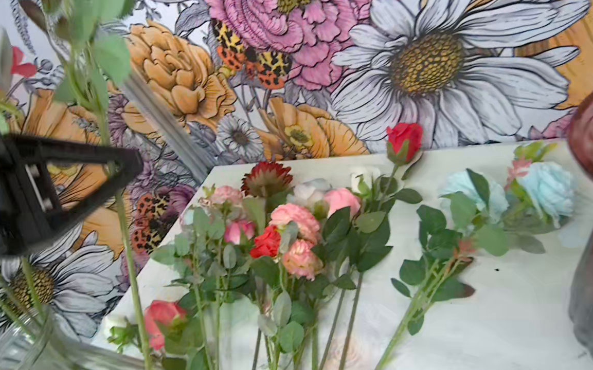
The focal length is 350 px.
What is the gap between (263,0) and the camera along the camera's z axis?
52.6cm

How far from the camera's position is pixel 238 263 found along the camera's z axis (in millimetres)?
584

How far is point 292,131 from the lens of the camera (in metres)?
0.714

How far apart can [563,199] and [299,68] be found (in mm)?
406

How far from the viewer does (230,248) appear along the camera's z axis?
596 mm

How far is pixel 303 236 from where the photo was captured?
0.475 meters

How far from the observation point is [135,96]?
2.668 ft

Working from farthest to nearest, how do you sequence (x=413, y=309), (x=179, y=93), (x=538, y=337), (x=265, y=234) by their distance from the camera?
1. (x=179, y=93)
2. (x=265, y=234)
3. (x=413, y=309)
4. (x=538, y=337)

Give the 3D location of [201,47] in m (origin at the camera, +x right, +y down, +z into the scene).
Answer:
(-0.180, -0.239, 0.652)

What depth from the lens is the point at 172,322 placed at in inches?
20.95

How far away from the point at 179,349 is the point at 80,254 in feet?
1.207

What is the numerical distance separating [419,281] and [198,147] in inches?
26.85

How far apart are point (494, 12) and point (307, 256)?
350mm

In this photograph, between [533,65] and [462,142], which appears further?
[462,142]

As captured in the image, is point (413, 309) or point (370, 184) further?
point (370, 184)

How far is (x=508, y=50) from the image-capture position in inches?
17.02

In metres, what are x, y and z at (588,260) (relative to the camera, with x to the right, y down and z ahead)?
(0.219, 0.053, 0.262)

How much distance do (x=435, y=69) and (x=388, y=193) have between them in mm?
176

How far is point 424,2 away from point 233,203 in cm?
42.5

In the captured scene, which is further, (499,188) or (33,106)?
(33,106)

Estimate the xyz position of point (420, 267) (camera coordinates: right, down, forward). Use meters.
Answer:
(0.150, 0.096, 0.422)

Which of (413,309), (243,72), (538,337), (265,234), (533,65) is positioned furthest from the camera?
(243,72)

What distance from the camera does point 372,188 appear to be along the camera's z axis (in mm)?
524
